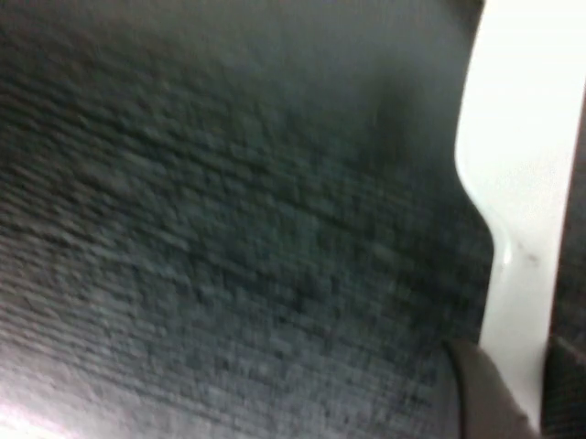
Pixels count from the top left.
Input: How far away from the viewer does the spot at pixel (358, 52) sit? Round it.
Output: 0.20 m, roughly.
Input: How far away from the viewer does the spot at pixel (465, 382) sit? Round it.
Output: 0.09 m, roughly.
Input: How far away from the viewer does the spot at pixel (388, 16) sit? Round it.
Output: 0.20 m, roughly.
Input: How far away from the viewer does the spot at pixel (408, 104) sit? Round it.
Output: 0.20 m, roughly.
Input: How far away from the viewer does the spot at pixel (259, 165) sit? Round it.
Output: 0.20 m, roughly.
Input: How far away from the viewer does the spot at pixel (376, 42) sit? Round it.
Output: 0.20 m, roughly.
